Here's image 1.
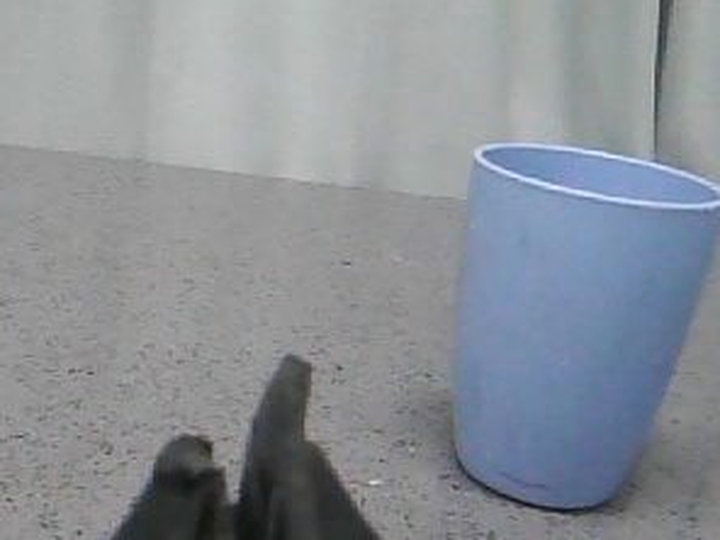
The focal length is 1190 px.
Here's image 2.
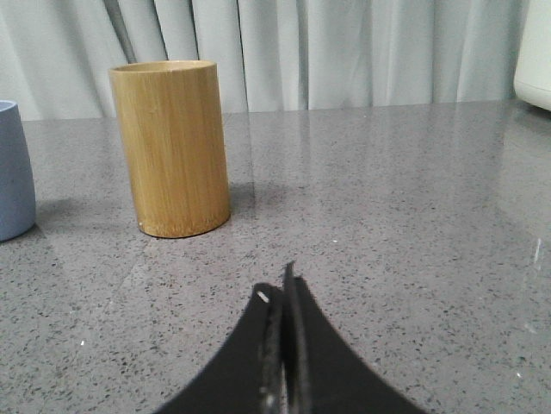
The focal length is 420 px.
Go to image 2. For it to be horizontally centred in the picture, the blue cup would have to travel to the right.
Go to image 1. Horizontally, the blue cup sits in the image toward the right.
